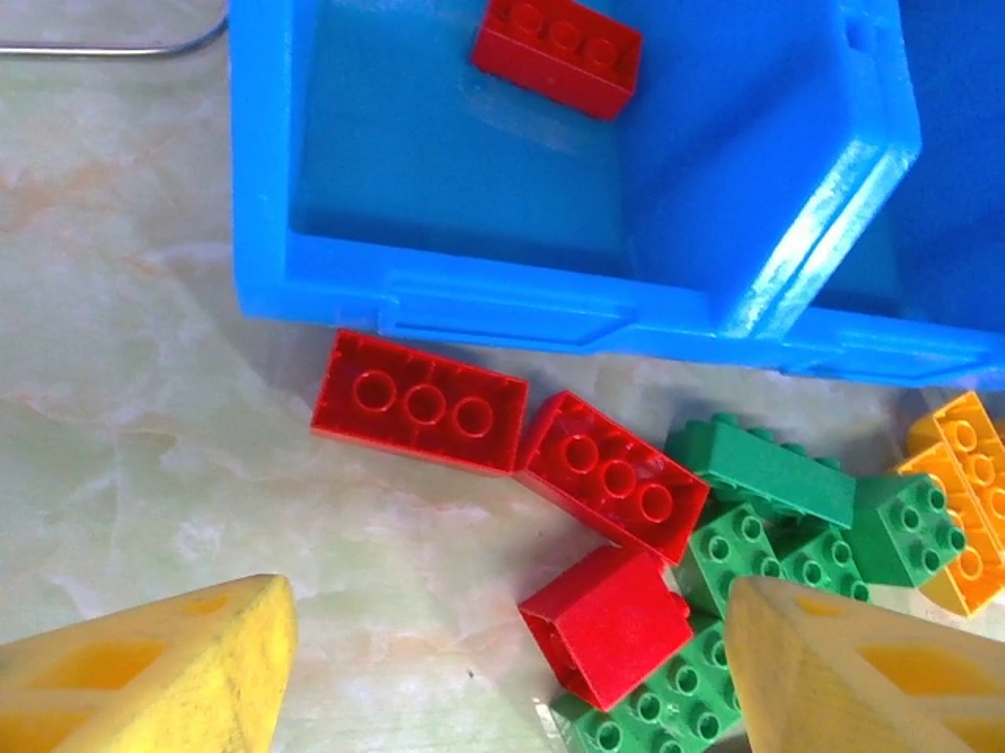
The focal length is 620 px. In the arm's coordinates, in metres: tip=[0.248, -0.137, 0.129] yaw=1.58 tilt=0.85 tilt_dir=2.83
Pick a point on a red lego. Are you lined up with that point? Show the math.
Red lego: at (399, 399)
Spot straight below the gripper: (390, 558)
Error right in the image ≈ -0.004 m
Error up in the image ≈ 0.049 m
Image right, in the arm's axes = (cos(yaw), sin(yaw)) = (cos(1.58), sin(1.58)) = (-0.009, 1.000)
Image up, in the arm's axes = (-sin(yaw), cos(yaw)) = (-1.000, -0.009)
Move = error right × image right + error up × image up = -0.004 × (-0.009, 1.000) + 0.049 × (-1.000, -0.009) = (-0.049, -0.004) m
New position = tip + move = (0.248, -0.137) + (-0.049, -0.004) = (0.199, -0.141) m
Distance to move = √((-0.049)² + (-0.004)²) = 0.049 m
Lined up (within 0.02 m)? 0.049 ≥ 0.02, so no
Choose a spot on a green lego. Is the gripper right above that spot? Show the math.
Green lego: at (902, 540)
Spot straight below the gripper: (390, 558)
Error right in the image ≈ 0.177 m
Error up in the image ≈ 0.008 m
Image right, in the arm's axes = (cos(yaw), sin(yaw)) = (cos(1.58), sin(1.58)) = (-0.009, 1.000)
Image up, in the arm's axes = (-sin(yaw), cos(yaw)) = (-1.000, -0.009)
Move = error right × image right + error up × image up = 0.177 × (-0.009, 1.000) + 0.008 × (-1.000, -0.009) = (-0.010, 0.177) m
New position = tip + move = (0.248, -0.137) + (-0.010, 0.177) = (0.238, 0.040) m
Distance to move = √((-0.010)² + 0.177²) = 0.177 m
Lined up (within 0.02 m)? 0.177 ≥ 0.02, so no
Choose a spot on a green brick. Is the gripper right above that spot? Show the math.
Green brick: at (727, 549)
Spot straight below the gripper: (390, 558)
Error right in the image ≈ 0.113 m
Error up in the image ≈ 0.004 m
Image right, in the arm's axes = (cos(yaw), sin(yaw)) = (cos(1.58), sin(1.58)) = (-0.009, 1.000)
Image up, in the arm's axes = (-sin(yaw), cos(yaw)) = (-1.000, -0.009)
Move = error right × image right + error up × image up = 0.113 × (-0.009, 1.000) + 0.004 × (-1.000, -0.009) = (-0.005, 0.113) m
New position = tip + move = (0.248, -0.137) + (-0.005, 0.113) = (0.243, -0.024) m
Distance to move = √((-0.005)² + 0.113²) = 0.113 m
Lined up (within 0.02 m)? 0.113 ≥ 0.02, so no
